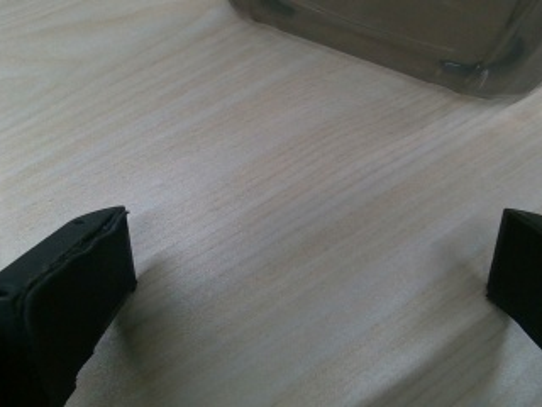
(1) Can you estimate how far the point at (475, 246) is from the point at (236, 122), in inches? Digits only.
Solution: 3.3
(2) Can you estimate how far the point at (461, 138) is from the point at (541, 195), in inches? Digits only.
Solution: 1.1
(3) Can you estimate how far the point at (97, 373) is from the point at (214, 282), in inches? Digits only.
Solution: 1.4
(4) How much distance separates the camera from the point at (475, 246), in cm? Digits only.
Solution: 10.4
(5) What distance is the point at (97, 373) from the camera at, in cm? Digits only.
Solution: 9.2
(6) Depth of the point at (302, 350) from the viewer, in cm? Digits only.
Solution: 9.3
